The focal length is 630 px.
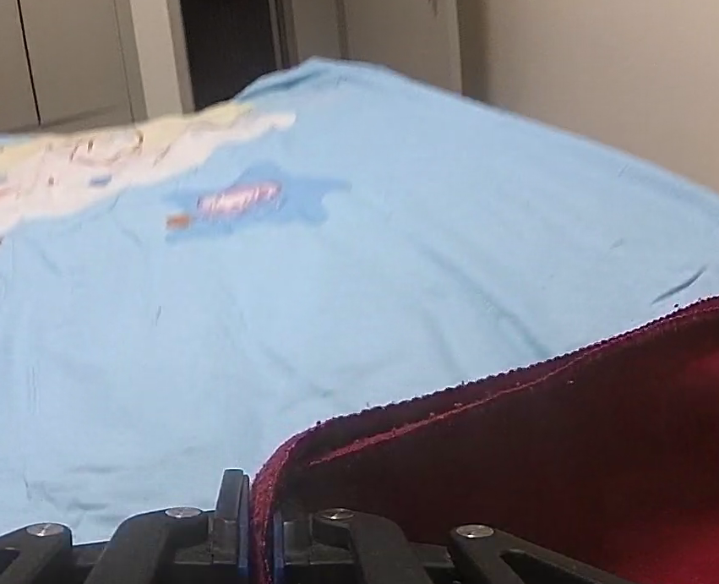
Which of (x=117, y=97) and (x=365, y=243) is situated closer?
(x=365, y=243)

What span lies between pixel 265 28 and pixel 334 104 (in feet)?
10.912

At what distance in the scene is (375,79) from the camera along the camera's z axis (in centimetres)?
134.4

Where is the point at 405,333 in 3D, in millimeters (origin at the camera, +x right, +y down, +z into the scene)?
(37, 33, 507)

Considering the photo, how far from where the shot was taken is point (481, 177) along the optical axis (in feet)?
2.670

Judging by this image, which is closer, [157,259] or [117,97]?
[157,259]

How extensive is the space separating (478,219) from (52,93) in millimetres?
2411

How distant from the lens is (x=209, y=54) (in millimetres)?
4071

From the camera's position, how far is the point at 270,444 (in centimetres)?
39.4

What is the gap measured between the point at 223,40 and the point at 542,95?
8.515ft

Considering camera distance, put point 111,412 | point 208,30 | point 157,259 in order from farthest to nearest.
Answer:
point 208,30, point 157,259, point 111,412

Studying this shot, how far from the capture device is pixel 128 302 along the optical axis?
1.919 feet

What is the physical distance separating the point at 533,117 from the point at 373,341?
2.181m

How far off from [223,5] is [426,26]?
2299 mm

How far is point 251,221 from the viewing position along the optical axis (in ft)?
2.510

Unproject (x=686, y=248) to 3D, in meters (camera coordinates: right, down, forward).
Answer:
(0.348, -0.050, 0.605)

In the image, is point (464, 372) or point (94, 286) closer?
point (464, 372)

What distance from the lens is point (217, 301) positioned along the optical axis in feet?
1.904

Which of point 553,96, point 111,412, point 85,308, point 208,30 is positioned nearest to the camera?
point 111,412

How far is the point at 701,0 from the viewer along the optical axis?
151.9 cm

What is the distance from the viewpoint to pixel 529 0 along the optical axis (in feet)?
7.319

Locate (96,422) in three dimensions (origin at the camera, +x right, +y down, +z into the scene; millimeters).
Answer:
(-184, 92, 414)

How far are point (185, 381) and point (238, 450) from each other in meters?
0.097
